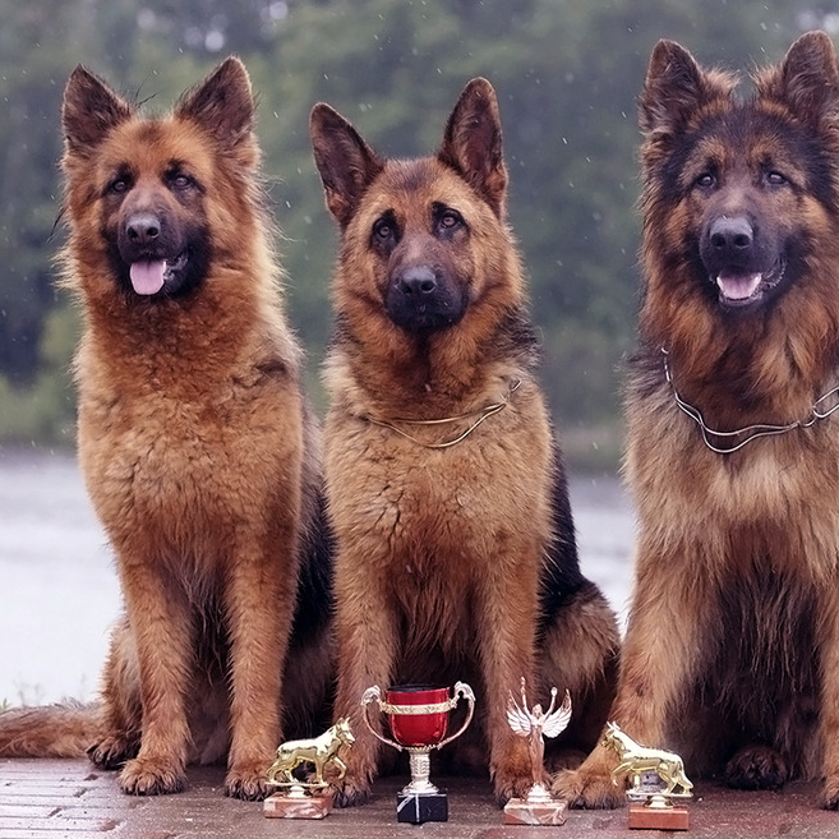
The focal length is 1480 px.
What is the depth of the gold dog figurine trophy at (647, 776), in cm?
405.5
